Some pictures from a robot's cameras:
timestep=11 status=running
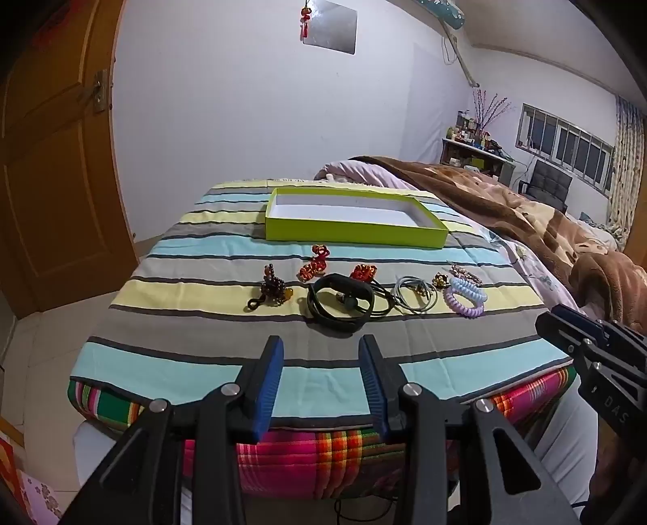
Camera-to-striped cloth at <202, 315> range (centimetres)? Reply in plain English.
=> Roughly 22 cm.
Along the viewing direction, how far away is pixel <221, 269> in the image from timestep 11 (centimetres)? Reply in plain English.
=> 28 cm from the camera.
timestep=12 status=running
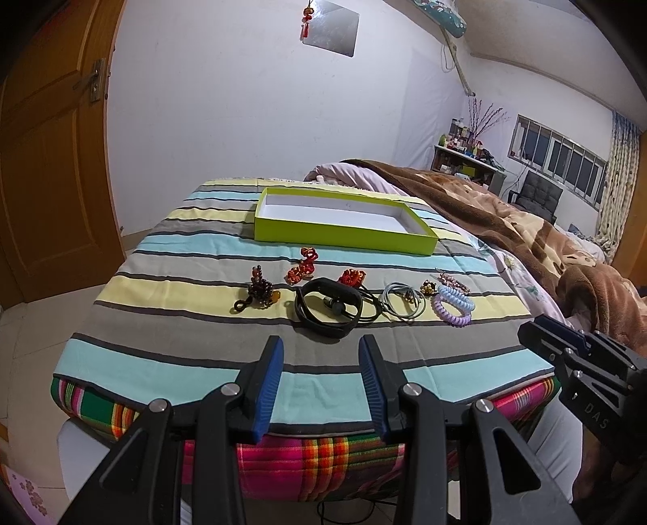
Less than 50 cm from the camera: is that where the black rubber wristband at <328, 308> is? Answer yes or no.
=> yes
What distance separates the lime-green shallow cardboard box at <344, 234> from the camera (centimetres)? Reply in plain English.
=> Roughly 34 cm from the viewpoint.
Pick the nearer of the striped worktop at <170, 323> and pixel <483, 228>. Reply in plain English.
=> That's the striped worktop at <170, 323>.
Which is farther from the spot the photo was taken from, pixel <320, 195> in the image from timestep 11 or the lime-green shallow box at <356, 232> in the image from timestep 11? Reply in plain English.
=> I'd go with pixel <320, 195> in the image from timestep 11.
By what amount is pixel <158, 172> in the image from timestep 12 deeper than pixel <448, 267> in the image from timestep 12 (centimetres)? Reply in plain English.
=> Pixel <158, 172> in the image from timestep 12 is farther by 67 cm.
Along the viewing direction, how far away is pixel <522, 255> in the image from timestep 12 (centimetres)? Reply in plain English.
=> Looks like 59 cm.
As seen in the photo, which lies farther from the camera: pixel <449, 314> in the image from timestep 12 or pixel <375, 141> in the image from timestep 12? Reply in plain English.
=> Pixel <375, 141> in the image from timestep 12 is more distant.
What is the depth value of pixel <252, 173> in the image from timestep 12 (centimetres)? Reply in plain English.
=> Approximately 136 cm.
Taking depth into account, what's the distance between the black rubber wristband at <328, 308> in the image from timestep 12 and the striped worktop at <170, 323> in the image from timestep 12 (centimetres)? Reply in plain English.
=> Best guess: 15 cm.
